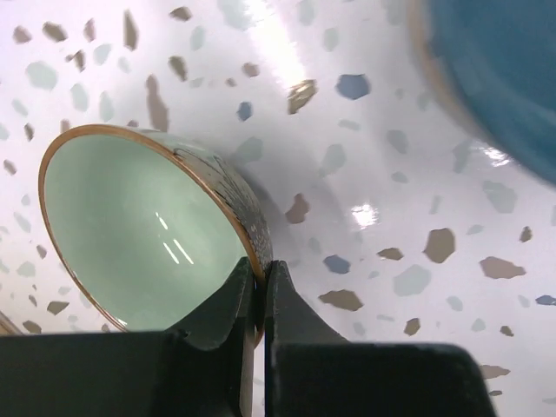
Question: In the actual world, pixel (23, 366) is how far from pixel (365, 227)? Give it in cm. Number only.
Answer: 17.3

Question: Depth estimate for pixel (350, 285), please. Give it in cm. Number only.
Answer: 20.5

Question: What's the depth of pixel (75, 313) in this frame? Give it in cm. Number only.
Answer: 27.4

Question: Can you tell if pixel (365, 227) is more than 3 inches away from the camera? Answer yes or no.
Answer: yes

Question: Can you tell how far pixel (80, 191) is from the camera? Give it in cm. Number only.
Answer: 15.2

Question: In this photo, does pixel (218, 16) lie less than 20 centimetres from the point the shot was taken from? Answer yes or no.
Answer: yes

